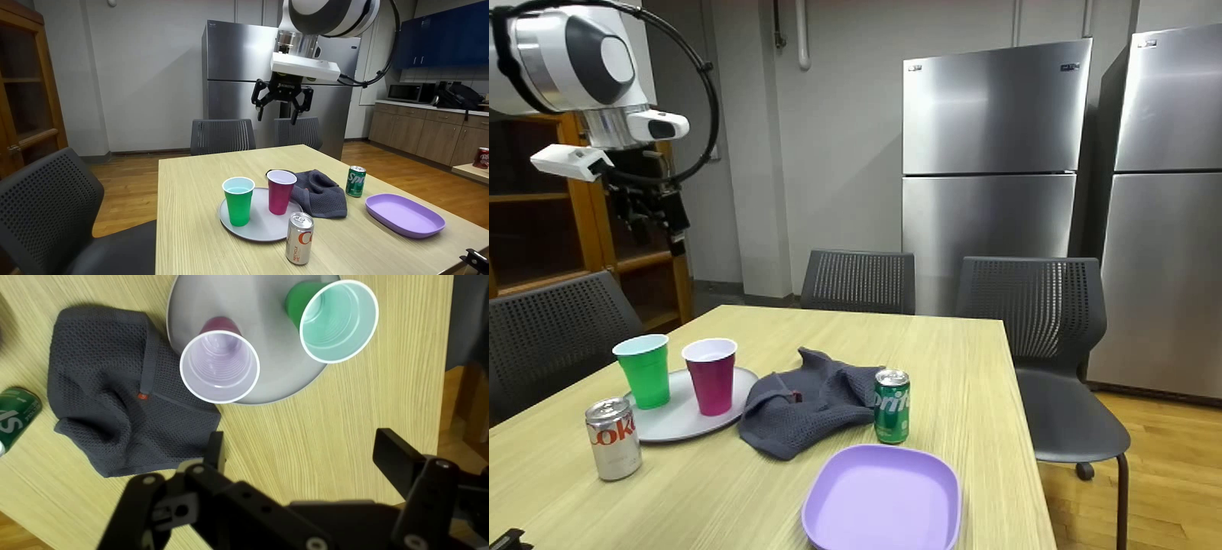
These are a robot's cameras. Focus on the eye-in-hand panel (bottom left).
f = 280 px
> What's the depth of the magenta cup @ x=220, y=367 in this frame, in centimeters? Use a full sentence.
The depth of the magenta cup @ x=220, y=367 is 42.5 cm.
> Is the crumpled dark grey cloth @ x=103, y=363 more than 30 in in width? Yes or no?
no
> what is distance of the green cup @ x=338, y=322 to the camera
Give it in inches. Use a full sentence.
Relative to the camera, the green cup @ x=338, y=322 sits at a depth of 14.6 in.
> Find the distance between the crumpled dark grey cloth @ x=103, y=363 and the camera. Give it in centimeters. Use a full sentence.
Seen from the camera, the crumpled dark grey cloth @ x=103, y=363 lies at a depth of 38.3 cm.
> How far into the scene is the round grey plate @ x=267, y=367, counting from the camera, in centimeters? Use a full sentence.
Looking through the camera, the round grey plate @ x=267, y=367 is about 45.7 cm away.
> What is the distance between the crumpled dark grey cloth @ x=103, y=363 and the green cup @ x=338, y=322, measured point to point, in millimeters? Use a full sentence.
The real-world distance between the crumpled dark grey cloth @ x=103, y=363 and the green cup @ x=338, y=322 is approximately 321 mm.
